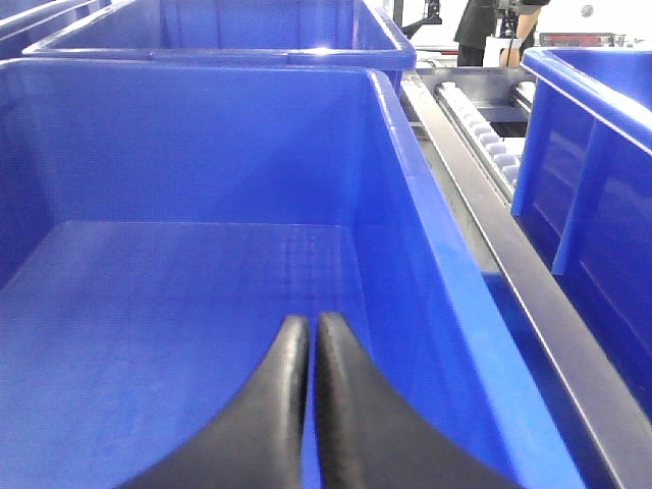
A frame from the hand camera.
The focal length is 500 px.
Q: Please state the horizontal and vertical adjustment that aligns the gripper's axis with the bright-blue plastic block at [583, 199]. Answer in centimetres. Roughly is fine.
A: Right by 22 centimetres, down by 6 centimetres
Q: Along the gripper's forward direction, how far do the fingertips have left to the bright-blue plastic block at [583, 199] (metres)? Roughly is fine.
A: Approximately 0.28 metres
